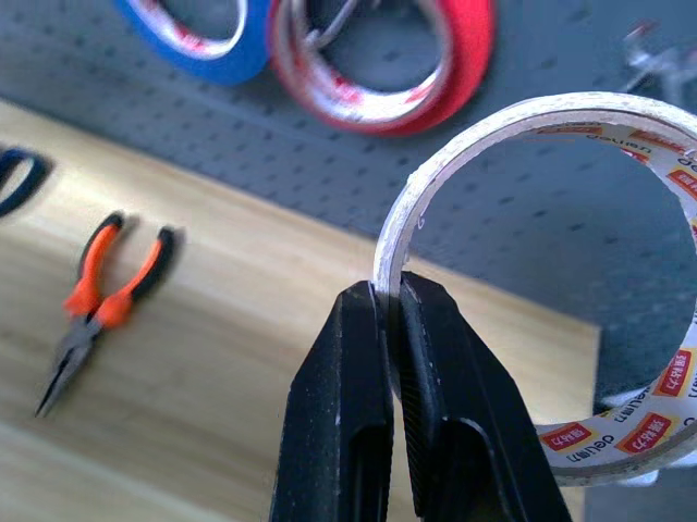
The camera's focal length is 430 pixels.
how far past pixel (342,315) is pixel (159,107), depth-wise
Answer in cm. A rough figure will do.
Roughly 26cm
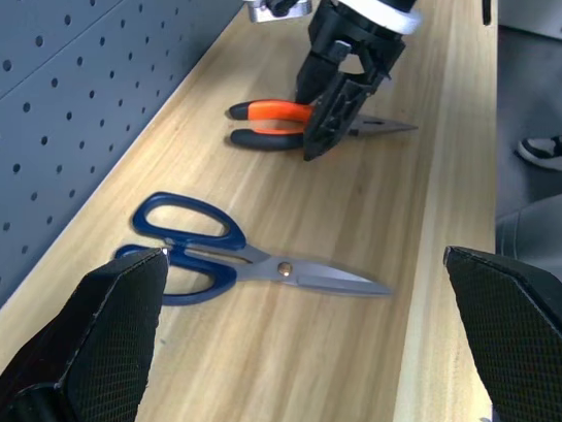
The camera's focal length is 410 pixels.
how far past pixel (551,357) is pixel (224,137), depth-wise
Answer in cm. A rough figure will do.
Roughly 27cm
